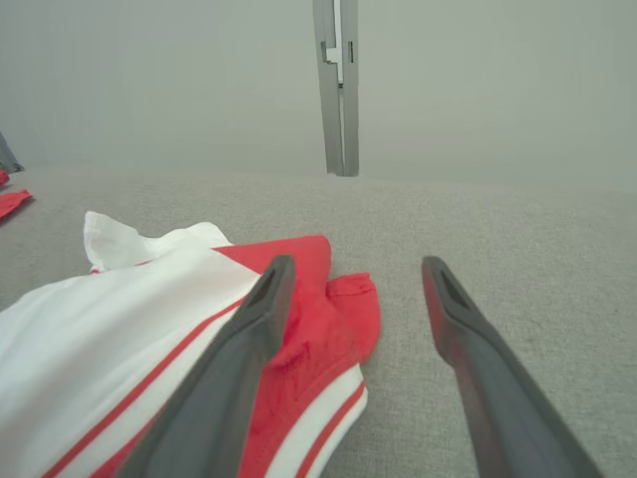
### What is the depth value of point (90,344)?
About 18.4 cm.

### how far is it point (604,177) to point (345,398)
Around 72.1 cm, point to point.

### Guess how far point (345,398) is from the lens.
Depth: 16.6 cm.

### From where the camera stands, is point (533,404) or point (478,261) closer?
The nearer one is point (533,404).

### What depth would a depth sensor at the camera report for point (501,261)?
Its depth is about 25.7 cm.

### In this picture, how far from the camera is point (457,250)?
The depth is 27.3 cm.

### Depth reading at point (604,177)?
About 58.8 cm.

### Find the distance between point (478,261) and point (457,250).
~2.0 cm

